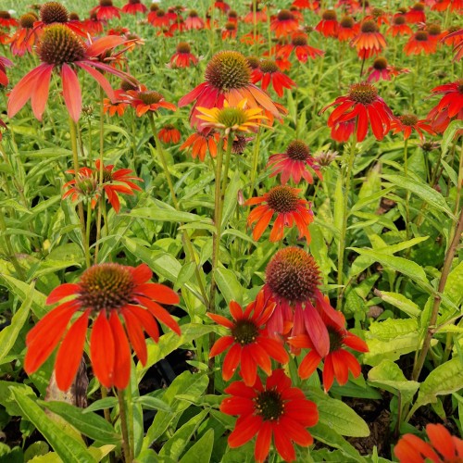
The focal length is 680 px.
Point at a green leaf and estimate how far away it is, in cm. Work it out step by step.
Pixel: (84, 421)
Edge pixels: (39, 400), (119, 441)
Span in pixels = √((119 - 39)² + (441 - 400)²) = 90 px
Actual span ≈ 5.8 cm
Distance = focal length · actual span / span in pixels = 680 · 5.8 / 90 = 43.8 cm
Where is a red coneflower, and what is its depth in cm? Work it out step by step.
Pixel: (107, 325)
Edge pixels: (24, 368), (165, 286)
Span in pixels = √((165 - 24)² + (368 - 286)²) = 163 px
Actual span ≈ 9.2 cm
Distance = focal length · actual span / span in pixels = 680 · 9.2 / 163 = 38.4 cm
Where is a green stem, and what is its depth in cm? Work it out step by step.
Pixel: (345, 220)
Edge pixels: (338, 309), (355, 131)
Span in pixels = √((355 - 338)² + (309 - 131)²) = 179 px
Actual span ≈ 17.7 cm
Distance = focal length · actual span / span in pixels = 680 · 17.7 / 179 = 67.2 cm
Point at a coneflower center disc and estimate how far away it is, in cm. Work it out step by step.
Pixel: (106, 287)
Edge pixels: (80, 293), (132, 281)
Span in pixels = √((132 - 80)² + (293 - 281)²) = 53 px
Actual span ≈ 3.2 cm
Distance = focal length · actual span / span in pixels = 680 · 3.2 / 53 = 41.1 cm
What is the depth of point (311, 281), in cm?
47.9
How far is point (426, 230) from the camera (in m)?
0.825
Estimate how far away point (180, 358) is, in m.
0.744
